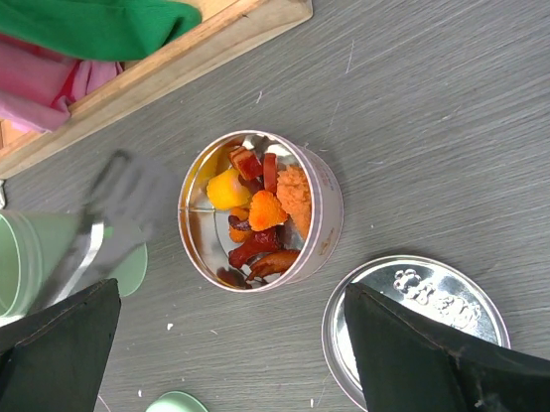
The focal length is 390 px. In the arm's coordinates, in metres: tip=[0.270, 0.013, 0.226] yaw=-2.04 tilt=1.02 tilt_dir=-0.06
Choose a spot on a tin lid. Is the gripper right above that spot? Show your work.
Tin lid: at (425, 285)
Spot straight below the gripper: (372, 268)
Offset right in the image ≈ 0.041 m
Offset up in the image ≈ -0.013 m
Image right, in the arm's axes = (cos(yaw), sin(yaw)) = (cos(-2.04), sin(-2.04)) = (-0.452, -0.892)
Image up, in the arm's axes = (-sin(yaw), cos(yaw)) = (0.892, -0.452)
Move = offset right · image right + offset up · image up = 0.041 · (-0.452, -0.892) + (-0.013) · (0.892, -0.452) = (-0.030, -0.031) m
Goal = tip + move = (0.270, 0.013) + (-0.030, -0.031) = (0.240, -0.018) m
Distance to move = √((-0.030)² + (-0.031)²) = 0.043 m
Lined up (within 0.02 m)? 0.043 ≥ 0.02, so no
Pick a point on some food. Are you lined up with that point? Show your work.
Food: at (268, 213)
Spot straight below the gripper: (372, 268)
Offset right in the image ≈ -0.075 m
Offset up in the image ≈ 0.047 m
Image right, in the arm's axes = (cos(yaw), sin(yaw)) = (cos(-2.04), sin(-2.04)) = (-0.452, -0.892)
Image up, in the arm's axes = (-sin(yaw), cos(yaw)) = (0.892, -0.452)
Move = offset right · image right + offset up · image up = -0.075 · (-0.452, -0.892) + 0.047 · (0.892, -0.452) = (0.076, 0.046) m
Goal = tip + move = (0.270, 0.013) + (0.076, 0.046) = (0.346, 0.059) m
Distance to move = √(0.076² + 0.046²) = 0.089 m
Lined up (within 0.02 m)? 0.089 ≥ 0.02, so no
